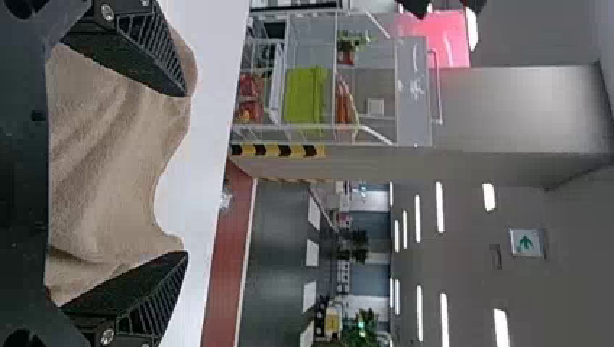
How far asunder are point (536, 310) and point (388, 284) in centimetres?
824.5

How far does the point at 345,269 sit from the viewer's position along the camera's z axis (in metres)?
11.09

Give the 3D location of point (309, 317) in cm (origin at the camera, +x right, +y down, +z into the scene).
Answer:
(-5.8, 322.9, 695.6)

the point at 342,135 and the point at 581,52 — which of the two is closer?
the point at 342,135

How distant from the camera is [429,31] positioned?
2519 millimetres

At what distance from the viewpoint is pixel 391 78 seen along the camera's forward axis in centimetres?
238.2

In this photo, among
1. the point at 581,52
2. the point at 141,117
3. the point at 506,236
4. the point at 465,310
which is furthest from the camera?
the point at 465,310

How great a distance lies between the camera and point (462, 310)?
4815 millimetres

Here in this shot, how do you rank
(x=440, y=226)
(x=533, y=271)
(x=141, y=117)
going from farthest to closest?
1. (x=440, y=226)
2. (x=533, y=271)
3. (x=141, y=117)

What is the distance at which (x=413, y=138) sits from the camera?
1.76 metres

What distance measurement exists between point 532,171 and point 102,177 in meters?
2.82

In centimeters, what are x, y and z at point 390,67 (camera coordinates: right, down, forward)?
(60.0, -80.4, 239.8)

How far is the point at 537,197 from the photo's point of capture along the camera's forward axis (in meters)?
2.89

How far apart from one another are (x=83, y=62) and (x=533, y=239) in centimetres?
336.5

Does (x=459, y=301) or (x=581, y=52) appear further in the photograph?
(x=459, y=301)

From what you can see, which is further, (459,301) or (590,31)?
(459,301)

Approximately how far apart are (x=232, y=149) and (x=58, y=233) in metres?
2.26

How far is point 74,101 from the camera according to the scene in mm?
239

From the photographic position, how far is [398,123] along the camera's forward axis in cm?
178.9

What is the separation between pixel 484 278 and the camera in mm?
4068

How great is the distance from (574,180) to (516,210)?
3.083ft

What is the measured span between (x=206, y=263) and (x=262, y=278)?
3.25m

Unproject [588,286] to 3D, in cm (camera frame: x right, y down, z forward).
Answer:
(202.0, 83.9, 227.7)
